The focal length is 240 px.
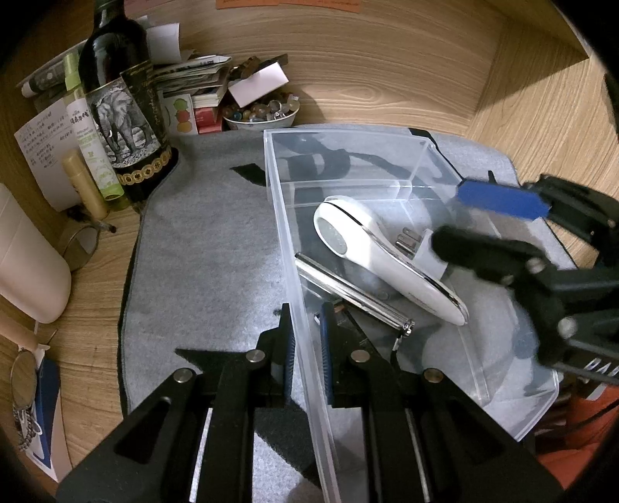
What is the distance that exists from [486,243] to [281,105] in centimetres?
28.6

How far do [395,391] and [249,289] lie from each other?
13.9cm

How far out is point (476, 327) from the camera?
0.557ft

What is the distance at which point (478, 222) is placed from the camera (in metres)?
0.161

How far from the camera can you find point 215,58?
0.180 m

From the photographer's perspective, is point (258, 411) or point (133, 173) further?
point (133, 173)

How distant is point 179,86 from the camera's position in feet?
0.587

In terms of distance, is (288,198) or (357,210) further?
(288,198)

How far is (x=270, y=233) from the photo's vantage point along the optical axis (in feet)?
0.682

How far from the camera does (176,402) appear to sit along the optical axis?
0.169ft

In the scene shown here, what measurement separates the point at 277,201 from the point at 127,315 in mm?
159

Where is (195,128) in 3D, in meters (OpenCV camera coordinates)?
(-0.136, -0.146, 0.233)

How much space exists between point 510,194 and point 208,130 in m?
0.300

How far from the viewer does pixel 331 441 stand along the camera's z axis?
0.384ft

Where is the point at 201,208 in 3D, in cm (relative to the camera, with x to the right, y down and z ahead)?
(-10.7, -4.3, 21.6)

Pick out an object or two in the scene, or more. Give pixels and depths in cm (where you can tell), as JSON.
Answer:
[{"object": "white plug adapter", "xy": [422, 247], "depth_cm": 16.9}, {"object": "silver metal tube", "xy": [348, 290], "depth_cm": 16.5}, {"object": "dark wine bottle", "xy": [123, 101]}, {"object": "clear plastic organizer box", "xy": [279, 185]}]

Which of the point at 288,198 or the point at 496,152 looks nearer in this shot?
the point at 288,198

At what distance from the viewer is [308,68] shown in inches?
11.33
